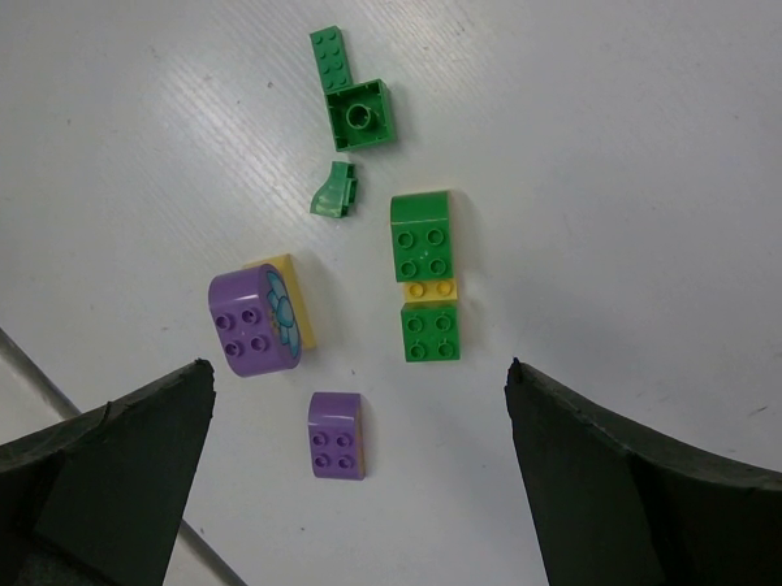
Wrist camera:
> Which direction and how far sideways to align the fingertips with the purple lego at pixel (251, 308)? Tell me briefly.
Looks like 6.3 cm to the left.
> how far forward must the claw go to be level with the purple lego at pixel (251, 308)
Tell me briefly.
9.5 cm along the approach axis.
